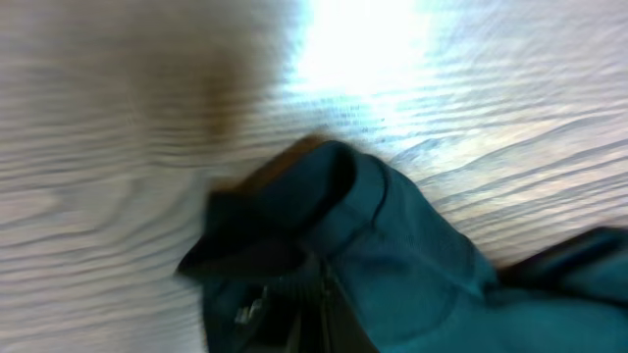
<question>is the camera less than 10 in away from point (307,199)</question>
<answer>yes</answer>
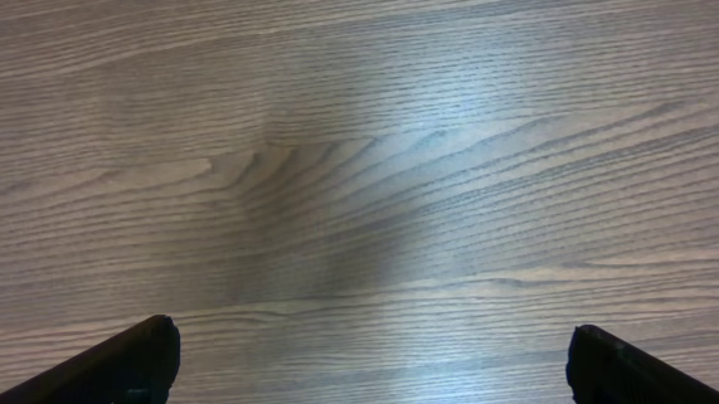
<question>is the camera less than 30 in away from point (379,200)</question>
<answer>yes</answer>
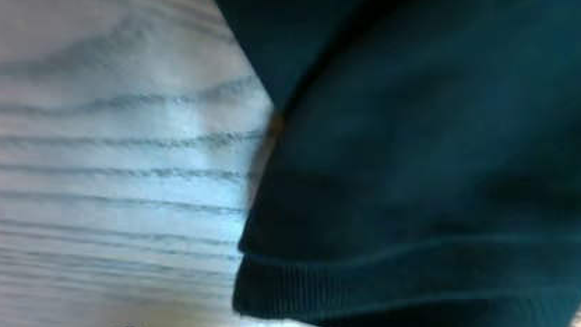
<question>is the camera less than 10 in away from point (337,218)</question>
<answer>yes</answer>
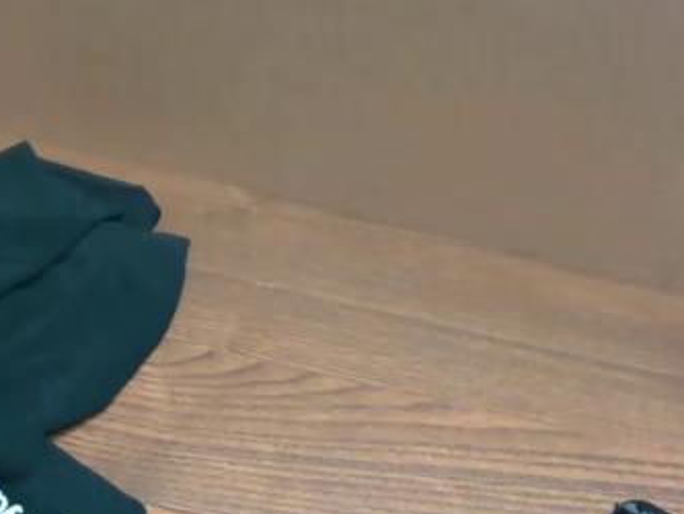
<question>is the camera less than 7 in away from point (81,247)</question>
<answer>no</answer>
